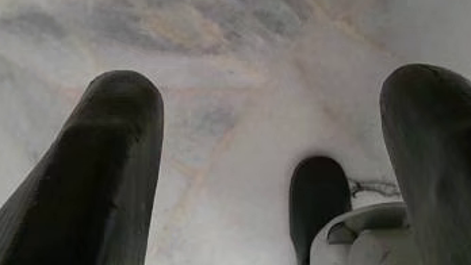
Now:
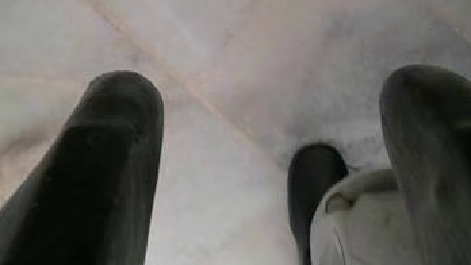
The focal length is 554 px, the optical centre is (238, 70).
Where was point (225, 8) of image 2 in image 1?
hidden
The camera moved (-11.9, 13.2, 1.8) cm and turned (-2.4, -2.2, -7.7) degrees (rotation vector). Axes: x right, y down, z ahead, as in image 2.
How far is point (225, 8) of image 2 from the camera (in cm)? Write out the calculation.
Same point in image 1: hidden, so can't triangulate
Depth by eye ≈ 64.4 cm
